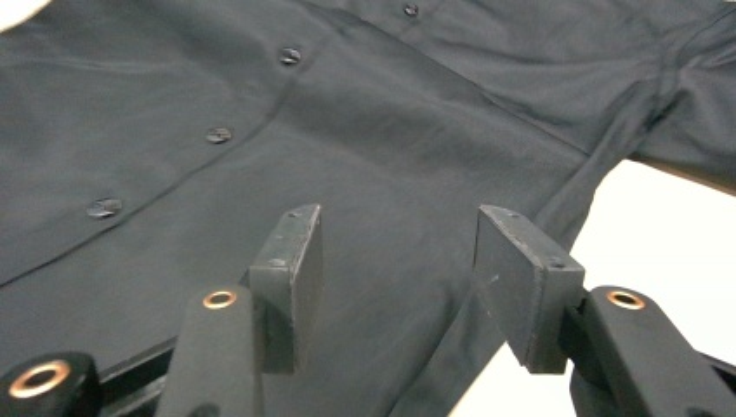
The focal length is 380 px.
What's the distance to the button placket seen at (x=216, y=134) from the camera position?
Estimated at 9.2 in.
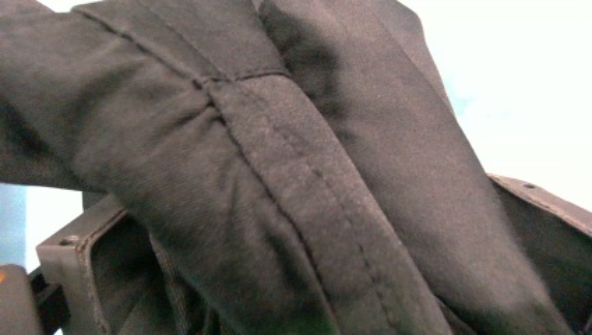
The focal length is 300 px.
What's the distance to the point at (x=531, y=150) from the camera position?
Estimated at 6.3 in.
